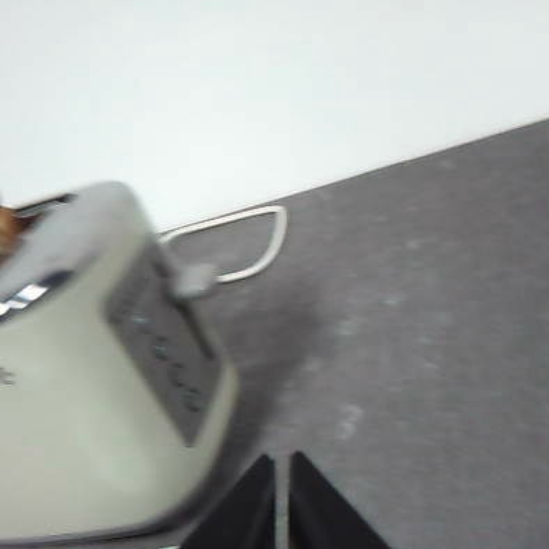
Operator: Should the end effector go left or right so it's aligned with the toaster at 52,403?
Robot: left
